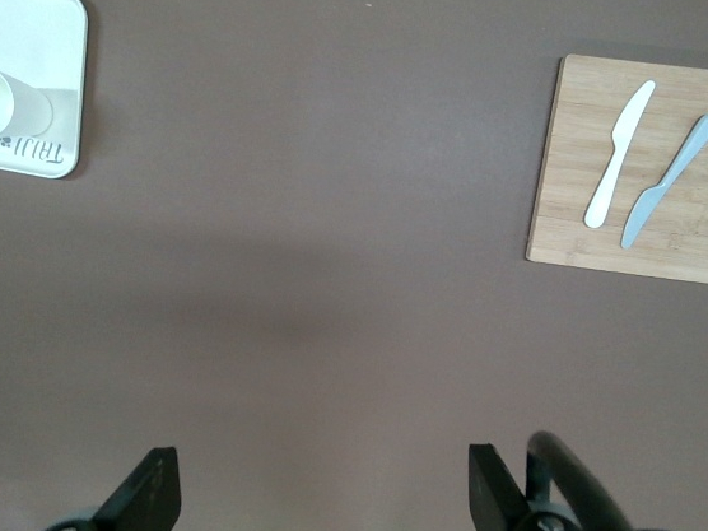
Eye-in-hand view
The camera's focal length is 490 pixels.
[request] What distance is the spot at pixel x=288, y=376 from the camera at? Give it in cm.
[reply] I'd estimate 64.4 centimetres.
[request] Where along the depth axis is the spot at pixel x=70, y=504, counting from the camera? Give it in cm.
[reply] 69.1 centimetres, roughly.
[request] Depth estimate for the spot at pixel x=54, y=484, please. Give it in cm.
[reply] 68.7 centimetres from the camera.
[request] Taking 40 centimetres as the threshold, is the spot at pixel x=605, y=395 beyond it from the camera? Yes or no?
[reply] yes
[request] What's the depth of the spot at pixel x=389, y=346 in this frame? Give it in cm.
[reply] The camera is 63.1 centimetres from the spot at pixel x=389, y=346.
